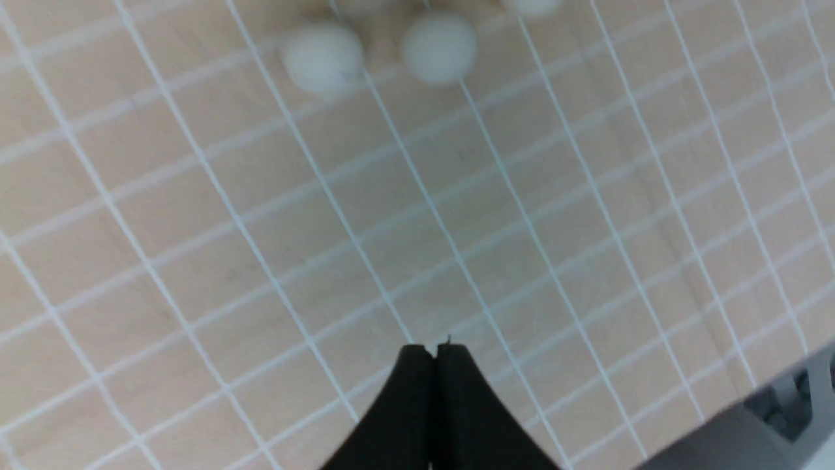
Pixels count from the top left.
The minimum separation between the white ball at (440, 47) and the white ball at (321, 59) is 1.0 inches.
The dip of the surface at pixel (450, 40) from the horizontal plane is 27°.
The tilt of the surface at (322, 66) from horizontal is 23°.
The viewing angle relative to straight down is 17°.
